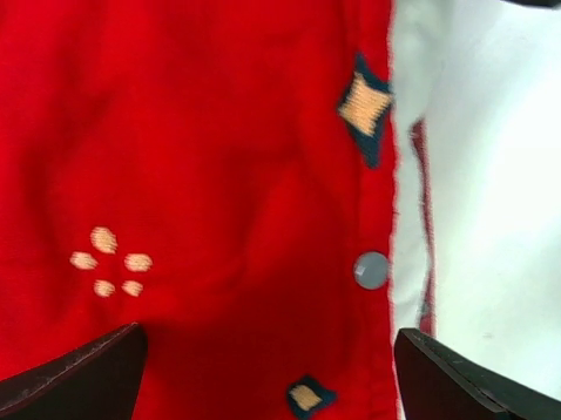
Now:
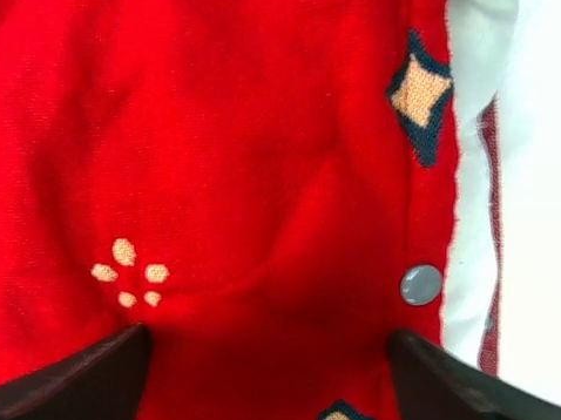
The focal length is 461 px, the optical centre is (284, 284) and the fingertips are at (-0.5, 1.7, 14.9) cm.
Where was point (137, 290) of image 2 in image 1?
[117, 278]
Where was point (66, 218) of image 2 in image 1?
[49, 210]
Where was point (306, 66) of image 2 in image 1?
[270, 82]
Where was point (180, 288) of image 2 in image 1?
[161, 277]
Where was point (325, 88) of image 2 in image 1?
[286, 102]
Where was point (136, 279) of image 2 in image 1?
[116, 268]
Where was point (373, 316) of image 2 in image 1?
[332, 299]
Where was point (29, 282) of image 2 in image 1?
[13, 273]
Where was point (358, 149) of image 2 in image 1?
[312, 152]
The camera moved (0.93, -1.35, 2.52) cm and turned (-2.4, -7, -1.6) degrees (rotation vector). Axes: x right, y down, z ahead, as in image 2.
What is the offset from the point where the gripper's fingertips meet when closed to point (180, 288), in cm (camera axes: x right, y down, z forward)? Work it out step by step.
Same point in image 1: (161, 277)
Lens distortion: small
Without the rotation = (161, 277) rotated by (2.4, 7, 1.6) degrees = (220, 255)
Shift in x = 220 − 180 = 40 px
Pixels from centre = 220 − 284 = -64 px
Depth = (focal length × move right − pixels from centre × move ahead) / shift = (461 × 0.93 − (-64) × 2.52) / 40 = (428.73 − (-161.28)) / 40 = 590.01 / 40 = 14.8 cm
Right of the camera = (x − centre x) × depth / focal length = (180 − 284) × 14.8 / 461 = -3.3 cm
Down from the camera = (y − centre y) × depth / focal length = (288 − 284) × 14.8 / 461 = 0.1 cm
Offset = (right, down, depth) − fingertips = (-3.3, 0.1, 14.8) − (-0.5, 1.7, 14.9) = (-2.8, -1.6, -0.1) cm
Between the fingers? maybe
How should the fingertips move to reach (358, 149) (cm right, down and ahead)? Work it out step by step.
Same point in image 1: (312, 152)
Lens distortion: small
Without the rotation = (312, 152) rotated by (2.4, 7, 1.6) degrees = (374, 130)
Shift in y = 130 − 149 = -19 px
Pixels from centre = 130 − 284 = -154 px
Depth = (focal length × move down − pixels from centre × move ahead) / shift = (461 × (-1.35) − (-154) × 2.52) / (-19) = (-622.35 − (-388.08)) / (-19) = -234.27 / (-19) = 12.3 cm
Right of the camera = (x − centre x) × depth / focal length = (358 − 284) × 12.3 / 461 = 2.0 cm
Down from the camera = (y − centre y) × depth / focal length = (149 − 284) × 12.3 / 461 = -3.6 cm
Offset = (right, down, depth) − fingertips = (2.0, -3.6, 12.3) − (-0.5, 1.7, 14.9) = (2.5, -5.3, -2.6) cm
Between the fingers? no
